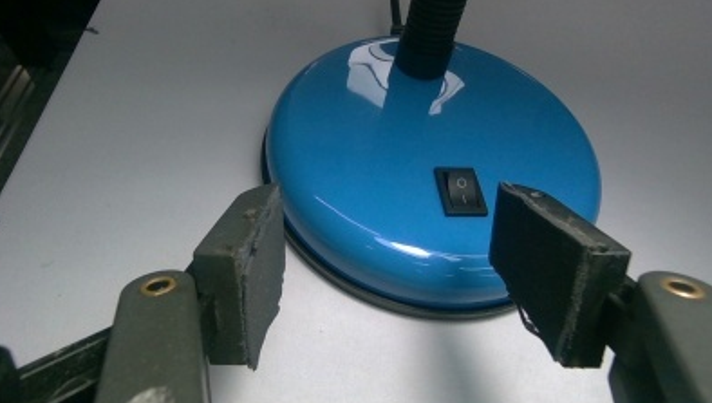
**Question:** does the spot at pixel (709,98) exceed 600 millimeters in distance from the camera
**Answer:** No

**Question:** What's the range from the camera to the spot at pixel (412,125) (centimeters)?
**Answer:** Roughly 15.7 centimeters

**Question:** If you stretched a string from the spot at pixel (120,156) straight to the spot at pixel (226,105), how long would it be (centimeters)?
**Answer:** Roughly 5.2 centimeters

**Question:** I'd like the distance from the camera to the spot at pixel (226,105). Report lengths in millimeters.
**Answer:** Roughly 188 millimeters

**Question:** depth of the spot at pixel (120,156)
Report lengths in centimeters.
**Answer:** Roughly 16.3 centimeters

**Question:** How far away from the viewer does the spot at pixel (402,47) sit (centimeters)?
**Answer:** Roughly 17.3 centimeters

